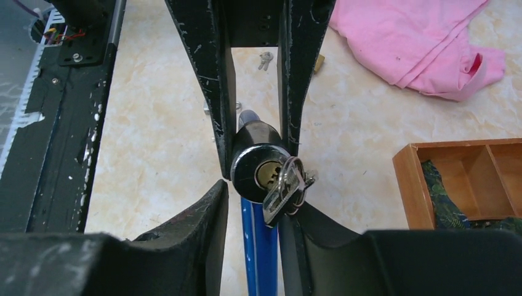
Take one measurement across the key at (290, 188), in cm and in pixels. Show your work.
Real span: about 2.5 cm
Edge pixels: (270, 226), (302, 166)
Apparent span = sqrt((302 - 270)^2 + (226 - 166)^2) = 68 px
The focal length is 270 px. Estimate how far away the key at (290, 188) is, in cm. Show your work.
Distance = focal length * real span / apparent span = 270 * 2.5 / 68 = 9.9 cm
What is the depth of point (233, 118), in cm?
13.1
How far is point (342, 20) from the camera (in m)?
0.41
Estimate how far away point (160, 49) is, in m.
0.44
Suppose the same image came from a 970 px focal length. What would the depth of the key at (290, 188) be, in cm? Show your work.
Distance = focal length * real span / apparent span = 970 * 2.5 / 68 = 35.7 cm
